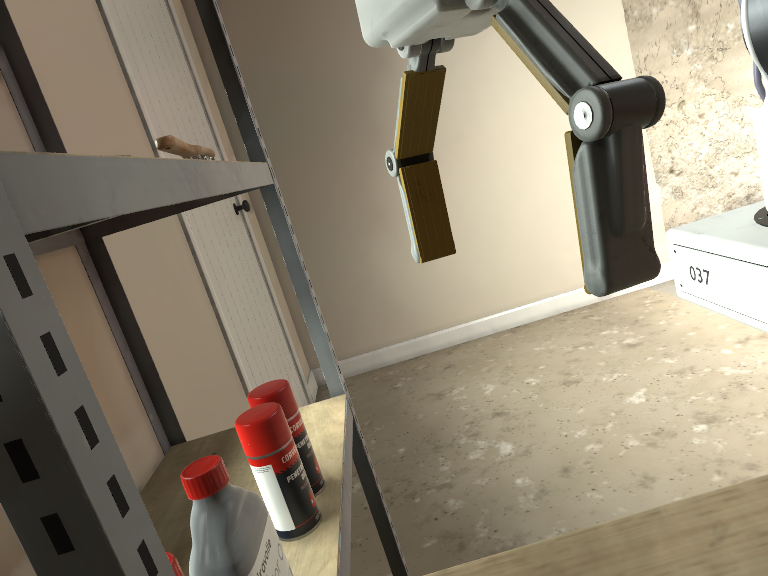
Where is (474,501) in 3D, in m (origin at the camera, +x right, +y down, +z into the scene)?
(0.272, 0.641, 1.698)

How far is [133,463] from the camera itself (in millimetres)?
1054

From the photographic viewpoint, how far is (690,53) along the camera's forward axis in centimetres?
269.4

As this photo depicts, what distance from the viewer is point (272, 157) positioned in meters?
2.788

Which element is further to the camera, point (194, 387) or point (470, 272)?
point (470, 272)

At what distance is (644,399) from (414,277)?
1.312m

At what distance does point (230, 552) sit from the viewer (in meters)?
0.486

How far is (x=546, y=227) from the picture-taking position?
2924 millimetres

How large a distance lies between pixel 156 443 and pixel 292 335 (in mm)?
1689

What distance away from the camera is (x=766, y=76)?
499 mm

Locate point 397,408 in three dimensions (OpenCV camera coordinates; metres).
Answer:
(0.059, 0.528, 2.479)

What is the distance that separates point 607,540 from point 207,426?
4.379 ft

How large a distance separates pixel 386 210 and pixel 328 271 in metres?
0.432

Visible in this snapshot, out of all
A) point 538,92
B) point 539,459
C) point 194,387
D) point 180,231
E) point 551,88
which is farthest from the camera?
point 538,92

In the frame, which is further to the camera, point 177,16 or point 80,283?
point 177,16

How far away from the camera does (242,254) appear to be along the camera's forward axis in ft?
7.702

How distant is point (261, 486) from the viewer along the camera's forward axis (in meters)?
0.744

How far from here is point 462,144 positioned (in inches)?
110.91

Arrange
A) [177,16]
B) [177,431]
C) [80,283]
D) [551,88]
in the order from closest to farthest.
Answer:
[551,88], [80,283], [177,431], [177,16]

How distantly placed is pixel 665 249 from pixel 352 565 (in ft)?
7.597

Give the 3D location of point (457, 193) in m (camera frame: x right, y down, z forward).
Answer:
(0.372, -0.479, 2.867)

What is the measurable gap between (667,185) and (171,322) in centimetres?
254.7
